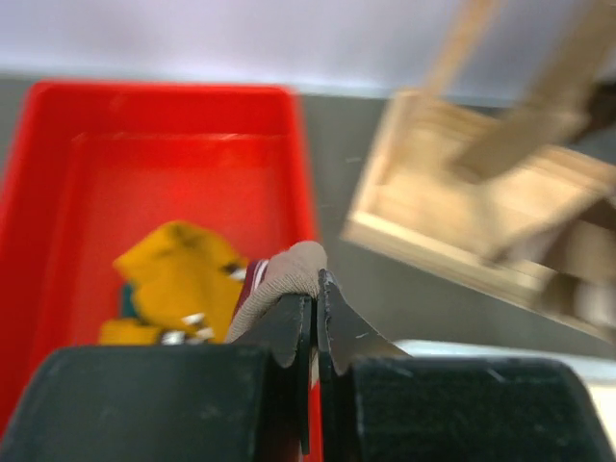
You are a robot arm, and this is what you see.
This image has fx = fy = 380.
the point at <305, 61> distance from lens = 0.552 m
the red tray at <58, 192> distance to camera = 0.422 m
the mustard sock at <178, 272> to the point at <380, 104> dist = 0.414 m
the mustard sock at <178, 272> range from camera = 0.312 m
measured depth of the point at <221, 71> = 0.558 m
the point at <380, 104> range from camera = 0.579 m
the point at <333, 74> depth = 0.575 m
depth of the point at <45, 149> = 0.407 m
